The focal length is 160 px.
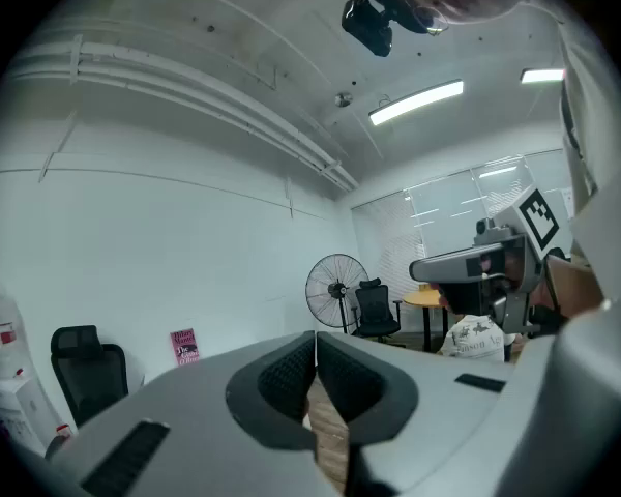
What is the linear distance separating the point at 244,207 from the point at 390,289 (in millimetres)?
2448

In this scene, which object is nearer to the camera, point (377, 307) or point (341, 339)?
point (341, 339)

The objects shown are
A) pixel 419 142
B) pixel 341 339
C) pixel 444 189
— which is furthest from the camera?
pixel 419 142

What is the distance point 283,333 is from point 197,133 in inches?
87.74

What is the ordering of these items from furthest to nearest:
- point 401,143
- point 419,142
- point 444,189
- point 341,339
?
1. point 401,143
2. point 419,142
3. point 444,189
4. point 341,339

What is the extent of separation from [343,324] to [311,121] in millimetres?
2614

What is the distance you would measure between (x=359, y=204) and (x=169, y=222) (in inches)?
108.80

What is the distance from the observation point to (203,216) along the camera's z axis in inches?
44.72

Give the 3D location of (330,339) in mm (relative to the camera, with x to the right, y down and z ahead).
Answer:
(13, 60, 93)

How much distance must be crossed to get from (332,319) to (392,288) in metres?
1.36

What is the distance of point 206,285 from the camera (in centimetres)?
104.1

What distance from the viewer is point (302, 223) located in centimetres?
212.4

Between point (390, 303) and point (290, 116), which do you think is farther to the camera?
point (390, 303)

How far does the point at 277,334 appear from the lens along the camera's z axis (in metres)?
1.40

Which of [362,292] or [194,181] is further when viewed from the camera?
[362,292]

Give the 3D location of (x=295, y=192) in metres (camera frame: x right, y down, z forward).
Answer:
(-0.216, -0.812, 2.169)

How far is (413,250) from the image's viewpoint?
2.19 m

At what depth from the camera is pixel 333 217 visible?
2.88 meters

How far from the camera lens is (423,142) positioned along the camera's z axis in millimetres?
2020

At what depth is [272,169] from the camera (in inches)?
75.92

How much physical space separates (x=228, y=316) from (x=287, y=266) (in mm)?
814

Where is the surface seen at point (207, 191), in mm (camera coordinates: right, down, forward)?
(-908, -512, 1197)

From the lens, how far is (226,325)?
1065 mm
